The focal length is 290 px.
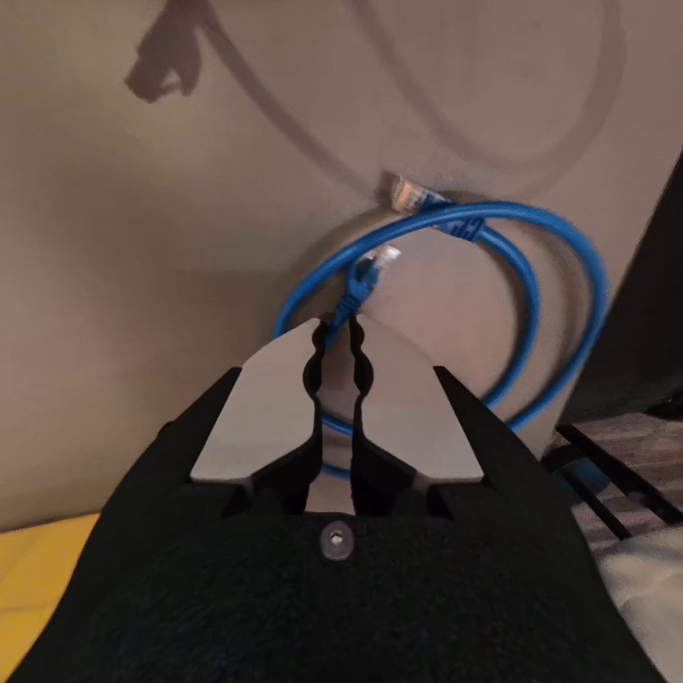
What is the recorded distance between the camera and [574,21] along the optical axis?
0.104m

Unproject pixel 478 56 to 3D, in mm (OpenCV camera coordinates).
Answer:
(50, -105, 105)

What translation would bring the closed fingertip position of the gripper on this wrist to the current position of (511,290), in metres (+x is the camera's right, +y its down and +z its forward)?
(0.091, -0.017, 0.009)

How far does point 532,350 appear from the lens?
0.172 m

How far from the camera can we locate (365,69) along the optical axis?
0.103 m

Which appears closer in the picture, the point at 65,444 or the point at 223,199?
the point at 223,199

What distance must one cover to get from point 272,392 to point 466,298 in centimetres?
11.5

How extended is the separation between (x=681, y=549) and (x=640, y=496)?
21.9 centimetres

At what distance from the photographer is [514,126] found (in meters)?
0.117

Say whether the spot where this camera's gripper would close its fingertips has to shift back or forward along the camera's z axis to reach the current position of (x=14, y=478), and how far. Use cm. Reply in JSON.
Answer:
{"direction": "forward", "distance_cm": 2.9}

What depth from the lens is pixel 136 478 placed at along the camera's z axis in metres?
0.062

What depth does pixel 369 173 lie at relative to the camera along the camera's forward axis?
11.9 centimetres

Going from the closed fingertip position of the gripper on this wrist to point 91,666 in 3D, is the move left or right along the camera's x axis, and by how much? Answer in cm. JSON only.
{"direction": "left", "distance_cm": 3.1}

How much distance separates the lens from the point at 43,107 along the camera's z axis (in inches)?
3.84

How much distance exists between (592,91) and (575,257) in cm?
6.8

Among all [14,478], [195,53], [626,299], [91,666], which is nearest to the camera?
[91,666]

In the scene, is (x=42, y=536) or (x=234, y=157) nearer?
(x=234, y=157)

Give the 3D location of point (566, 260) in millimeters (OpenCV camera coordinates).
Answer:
(116, -41, 147)

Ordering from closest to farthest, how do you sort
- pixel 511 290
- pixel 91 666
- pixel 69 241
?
pixel 91 666
pixel 69 241
pixel 511 290

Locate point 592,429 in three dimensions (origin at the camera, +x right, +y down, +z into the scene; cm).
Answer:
(113.6, 39.8, 129.5)

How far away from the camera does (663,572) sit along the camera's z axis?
23.5 centimetres

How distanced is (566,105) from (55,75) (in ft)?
0.612

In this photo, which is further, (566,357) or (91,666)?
(566,357)

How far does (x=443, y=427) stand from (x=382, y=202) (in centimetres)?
9.7

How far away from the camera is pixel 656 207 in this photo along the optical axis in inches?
6.00

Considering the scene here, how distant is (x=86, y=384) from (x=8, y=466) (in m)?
0.082

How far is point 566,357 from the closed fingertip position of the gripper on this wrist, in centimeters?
14.6
